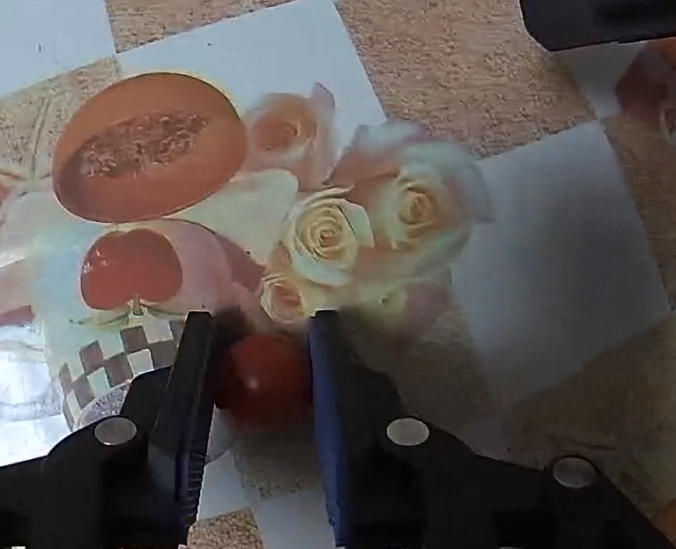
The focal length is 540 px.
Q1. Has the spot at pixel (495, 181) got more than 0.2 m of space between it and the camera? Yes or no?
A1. no

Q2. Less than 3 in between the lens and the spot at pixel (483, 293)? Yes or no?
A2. no

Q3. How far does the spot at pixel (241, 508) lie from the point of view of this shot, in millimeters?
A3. approximately 124 mm

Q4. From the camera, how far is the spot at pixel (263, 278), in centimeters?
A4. approximately 13.3 cm

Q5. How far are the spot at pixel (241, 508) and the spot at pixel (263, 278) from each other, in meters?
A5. approximately 0.058 m

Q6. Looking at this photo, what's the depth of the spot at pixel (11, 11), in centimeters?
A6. approximately 13.4 cm

